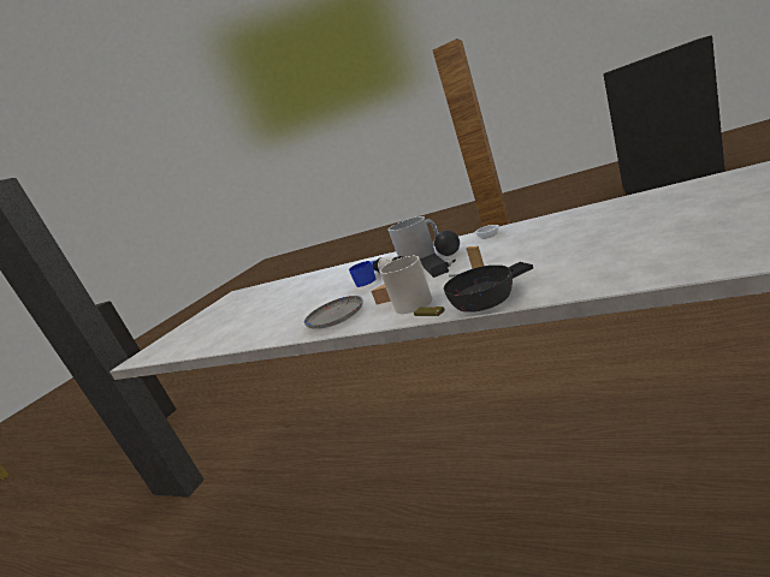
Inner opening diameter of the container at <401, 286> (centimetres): 7.7 centimetres
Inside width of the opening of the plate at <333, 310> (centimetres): 13.2 centimetres
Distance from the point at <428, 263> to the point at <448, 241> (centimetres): 9.1 centimetres
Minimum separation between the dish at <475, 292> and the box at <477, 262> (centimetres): 5.9 centimetres
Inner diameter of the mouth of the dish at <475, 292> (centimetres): 11.8 centimetres
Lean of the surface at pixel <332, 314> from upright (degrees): 87 deg
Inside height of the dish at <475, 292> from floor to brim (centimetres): 3.0 centimetres
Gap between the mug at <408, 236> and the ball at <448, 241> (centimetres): 1.1 centimetres
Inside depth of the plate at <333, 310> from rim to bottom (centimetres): 1.2 centimetres
